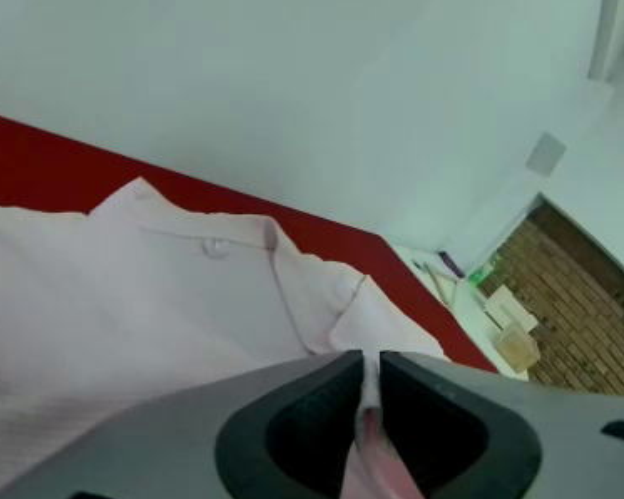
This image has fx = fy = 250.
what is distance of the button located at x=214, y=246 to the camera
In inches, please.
10.8 inches or so.
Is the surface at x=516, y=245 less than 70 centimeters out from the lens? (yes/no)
no
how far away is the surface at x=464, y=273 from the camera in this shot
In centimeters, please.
Depth: 114.2 centimeters.
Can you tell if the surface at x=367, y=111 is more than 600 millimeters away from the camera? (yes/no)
no
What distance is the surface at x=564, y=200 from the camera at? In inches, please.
About 35.5 inches from the camera.
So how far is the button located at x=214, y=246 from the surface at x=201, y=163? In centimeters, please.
Close to 14.1 centimeters.
